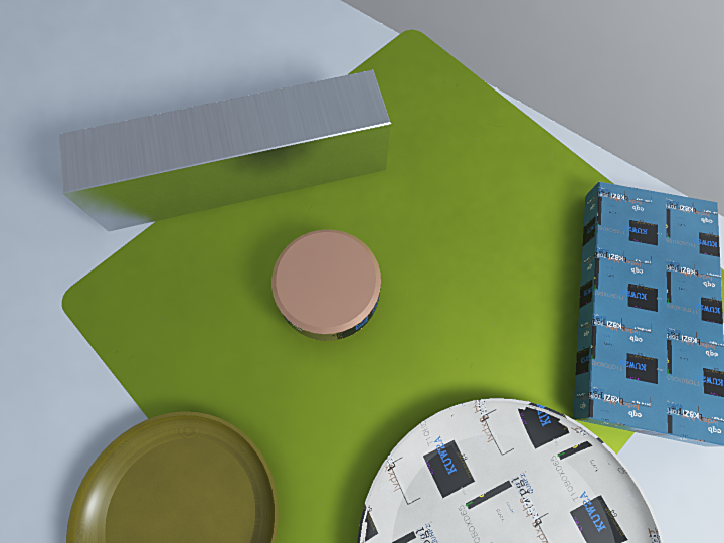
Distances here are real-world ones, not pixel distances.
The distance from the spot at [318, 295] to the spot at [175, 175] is 14 cm.
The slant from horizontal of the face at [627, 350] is 0 degrees.
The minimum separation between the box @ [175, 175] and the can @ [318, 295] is 6 cm.
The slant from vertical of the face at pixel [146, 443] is 58 degrees.
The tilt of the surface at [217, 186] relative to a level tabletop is 90 degrees.
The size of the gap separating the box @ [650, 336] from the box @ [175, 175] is 18 cm.
